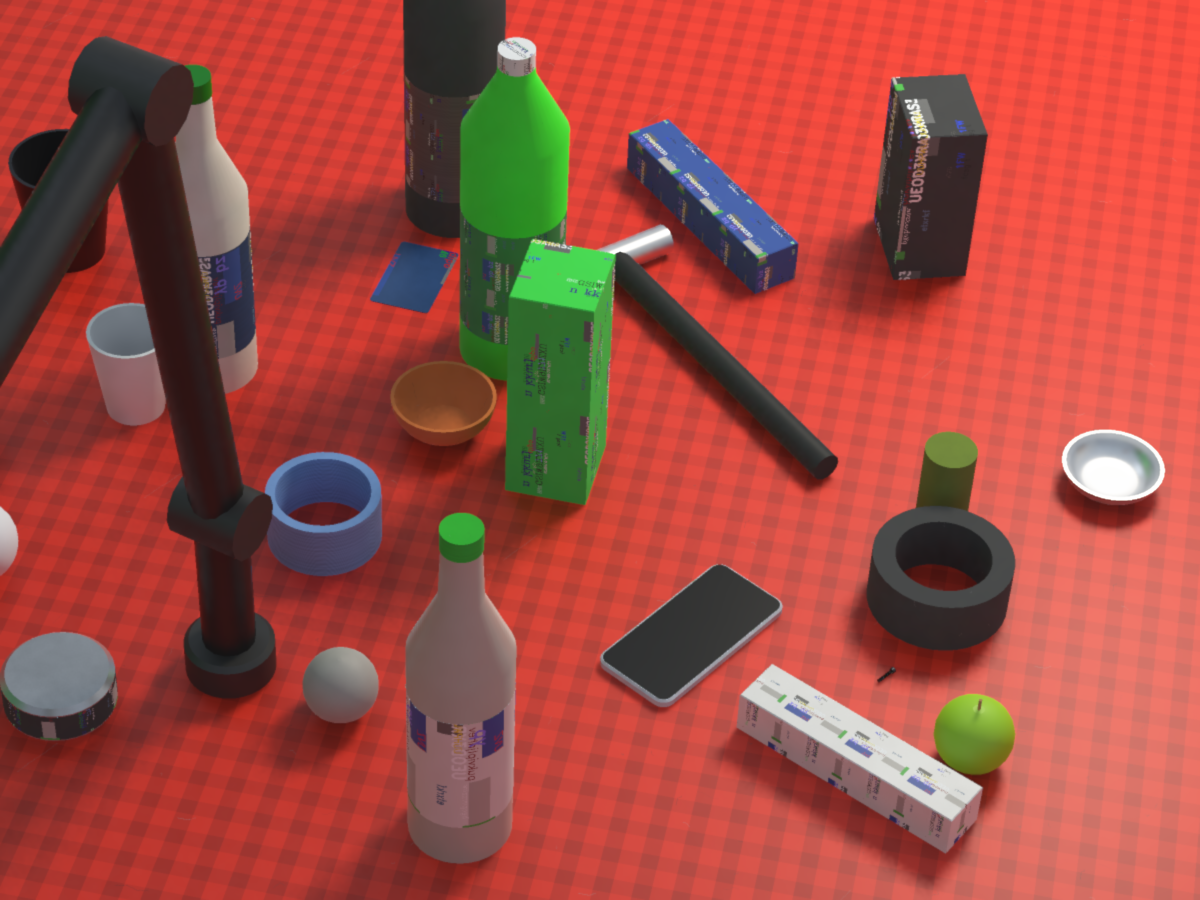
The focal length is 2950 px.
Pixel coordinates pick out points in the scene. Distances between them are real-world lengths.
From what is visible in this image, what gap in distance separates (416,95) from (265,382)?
0.930ft

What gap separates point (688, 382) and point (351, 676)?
474mm

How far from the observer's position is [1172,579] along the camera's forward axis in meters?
2.356

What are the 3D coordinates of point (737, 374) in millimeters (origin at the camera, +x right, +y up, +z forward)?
(115, 63, 2479)

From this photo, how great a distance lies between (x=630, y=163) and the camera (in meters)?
2.708

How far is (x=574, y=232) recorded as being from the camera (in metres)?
2.648

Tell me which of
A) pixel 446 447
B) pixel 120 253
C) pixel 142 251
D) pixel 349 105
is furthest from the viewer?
pixel 349 105

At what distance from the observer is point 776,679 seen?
2.212 meters

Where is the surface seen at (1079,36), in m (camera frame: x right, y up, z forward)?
(0.470, 0.406, 2.898)

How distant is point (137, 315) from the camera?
7.981 ft

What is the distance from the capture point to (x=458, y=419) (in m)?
2.457

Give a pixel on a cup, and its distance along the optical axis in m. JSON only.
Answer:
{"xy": [126, 363], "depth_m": 2.384}

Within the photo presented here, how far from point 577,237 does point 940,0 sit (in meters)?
0.528

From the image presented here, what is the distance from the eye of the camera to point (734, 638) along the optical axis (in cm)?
228.1

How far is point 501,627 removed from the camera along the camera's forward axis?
6.575 feet

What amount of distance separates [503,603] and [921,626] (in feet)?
1.068

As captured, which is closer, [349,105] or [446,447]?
[446,447]

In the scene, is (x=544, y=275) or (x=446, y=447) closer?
(x=544, y=275)
